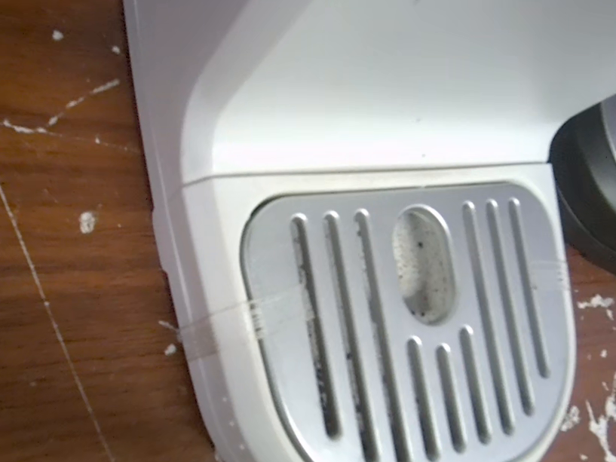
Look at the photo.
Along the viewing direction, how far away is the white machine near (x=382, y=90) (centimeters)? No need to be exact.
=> 12 centimeters
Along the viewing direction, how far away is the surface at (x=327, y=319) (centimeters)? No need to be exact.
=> 12 centimeters
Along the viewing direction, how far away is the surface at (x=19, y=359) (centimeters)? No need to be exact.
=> 10 centimeters
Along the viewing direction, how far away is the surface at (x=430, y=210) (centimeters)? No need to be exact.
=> 15 centimeters
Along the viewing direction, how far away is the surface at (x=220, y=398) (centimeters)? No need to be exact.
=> 11 centimeters
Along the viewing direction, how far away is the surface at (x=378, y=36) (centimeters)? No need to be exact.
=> 10 centimeters
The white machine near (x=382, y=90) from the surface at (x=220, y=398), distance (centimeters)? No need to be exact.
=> 7 centimeters
